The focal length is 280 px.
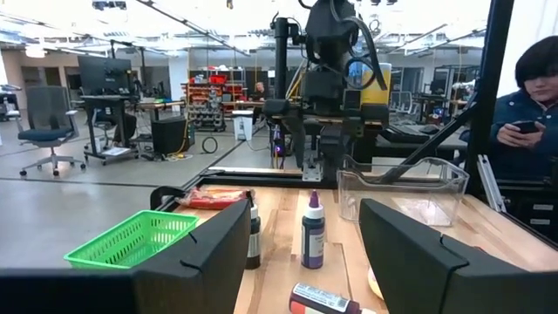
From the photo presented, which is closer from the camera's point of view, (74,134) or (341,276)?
(341,276)

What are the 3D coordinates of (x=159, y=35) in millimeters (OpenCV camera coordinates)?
(-2133, -2165, 4890)

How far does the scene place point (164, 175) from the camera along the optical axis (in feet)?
11.760

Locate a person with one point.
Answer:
(532, 96)

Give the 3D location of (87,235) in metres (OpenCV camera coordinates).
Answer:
(-1.497, 0.582, 2.161)

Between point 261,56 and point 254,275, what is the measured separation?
16.895ft

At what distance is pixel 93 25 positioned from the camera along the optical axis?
4793mm

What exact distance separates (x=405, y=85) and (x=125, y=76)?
404.1 centimetres

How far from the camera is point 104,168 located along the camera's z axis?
149.39 inches

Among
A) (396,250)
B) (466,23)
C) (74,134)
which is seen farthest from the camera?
(466,23)

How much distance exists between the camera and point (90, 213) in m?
2.535

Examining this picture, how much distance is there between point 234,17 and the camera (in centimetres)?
470.8

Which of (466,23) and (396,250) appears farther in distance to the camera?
(466,23)

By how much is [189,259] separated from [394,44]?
4800 millimetres

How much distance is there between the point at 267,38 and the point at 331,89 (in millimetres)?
4906

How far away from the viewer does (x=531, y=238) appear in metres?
0.512

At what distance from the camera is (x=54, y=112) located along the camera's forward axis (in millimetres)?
3462

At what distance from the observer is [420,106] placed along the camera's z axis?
435.9 centimetres
